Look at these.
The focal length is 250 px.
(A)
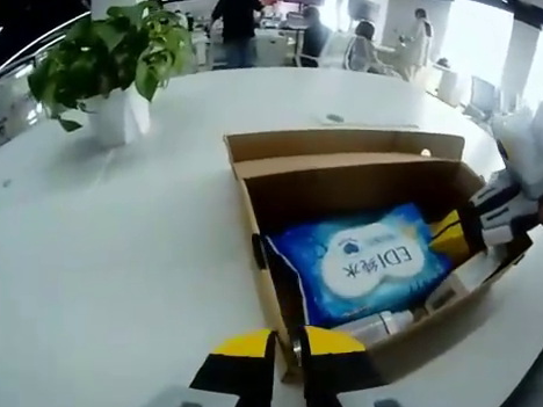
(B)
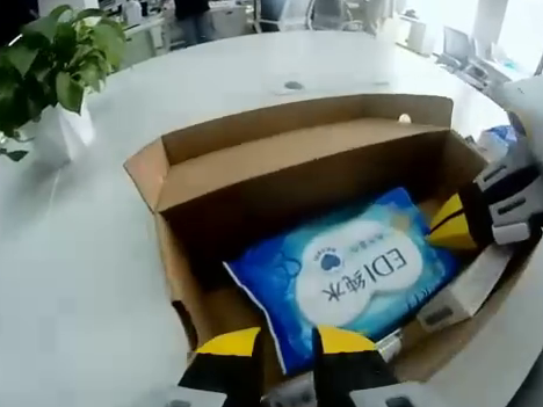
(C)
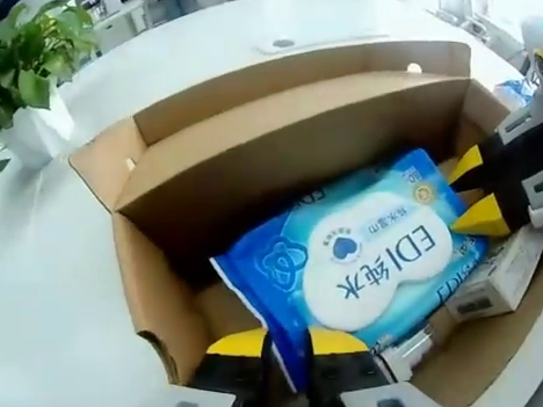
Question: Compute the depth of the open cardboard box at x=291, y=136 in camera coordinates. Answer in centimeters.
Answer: Around 12.6 cm.

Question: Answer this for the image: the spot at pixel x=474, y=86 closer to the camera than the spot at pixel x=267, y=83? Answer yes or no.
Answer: Yes.

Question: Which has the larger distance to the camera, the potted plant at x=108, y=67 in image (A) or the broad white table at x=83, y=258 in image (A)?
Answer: The potted plant.

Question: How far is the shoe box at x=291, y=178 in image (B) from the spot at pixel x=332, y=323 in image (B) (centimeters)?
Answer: Around 10.7 cm.

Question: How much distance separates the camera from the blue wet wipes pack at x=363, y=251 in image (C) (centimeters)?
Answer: Around 13.9 cm.

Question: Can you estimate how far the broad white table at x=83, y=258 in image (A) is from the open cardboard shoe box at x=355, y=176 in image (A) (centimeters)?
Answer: Around 34.2 cm.

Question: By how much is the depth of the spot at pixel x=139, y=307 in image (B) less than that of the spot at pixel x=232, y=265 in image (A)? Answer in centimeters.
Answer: 5.5 cm.

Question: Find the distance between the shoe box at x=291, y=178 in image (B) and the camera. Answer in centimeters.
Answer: Around 17.4 cm.

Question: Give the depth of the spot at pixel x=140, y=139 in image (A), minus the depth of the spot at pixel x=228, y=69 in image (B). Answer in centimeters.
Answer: -7.7 cm.

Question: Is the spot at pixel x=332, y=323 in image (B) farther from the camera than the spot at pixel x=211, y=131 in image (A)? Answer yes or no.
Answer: No.

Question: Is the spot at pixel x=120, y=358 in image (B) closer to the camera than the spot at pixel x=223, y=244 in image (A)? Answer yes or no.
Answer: Yes.

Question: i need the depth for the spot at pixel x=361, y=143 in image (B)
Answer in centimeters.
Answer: Around 18.7 cm.

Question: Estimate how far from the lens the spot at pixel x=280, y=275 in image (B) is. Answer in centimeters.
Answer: Around 17.7 cm.

